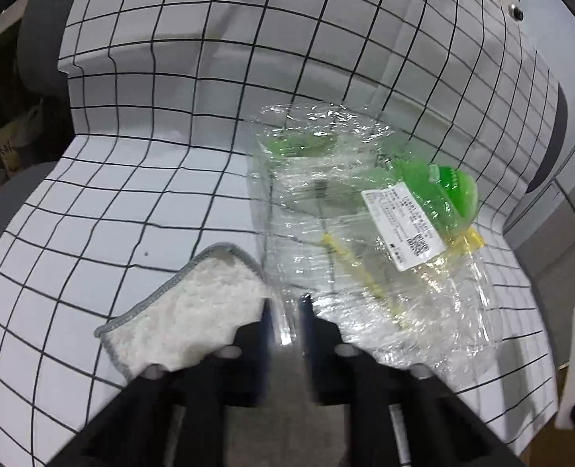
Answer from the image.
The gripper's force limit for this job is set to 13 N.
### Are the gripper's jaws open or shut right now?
The gripper is too blurry to tell for sure whether it is open or closed.

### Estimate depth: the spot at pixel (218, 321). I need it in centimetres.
12.5 cm.

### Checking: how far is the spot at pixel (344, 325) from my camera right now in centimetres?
13.8 cm.

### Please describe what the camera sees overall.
A clear plastic bag with a white label lies on a white surface with a dark grid pattern, with something green and something yellow showing through or behind it. A pale piece of material with a grey edge is next to it, nearer the camera. Dark, blurry gripper parts show at the bottom of the photo.

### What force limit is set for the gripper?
The force limit is 13 N.

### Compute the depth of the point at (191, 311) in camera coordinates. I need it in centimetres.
12.3 cm.

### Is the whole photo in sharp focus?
No, the nearest parts at the bottom are blurry.

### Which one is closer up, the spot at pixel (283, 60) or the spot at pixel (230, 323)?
The spot at pixel (230, 323).

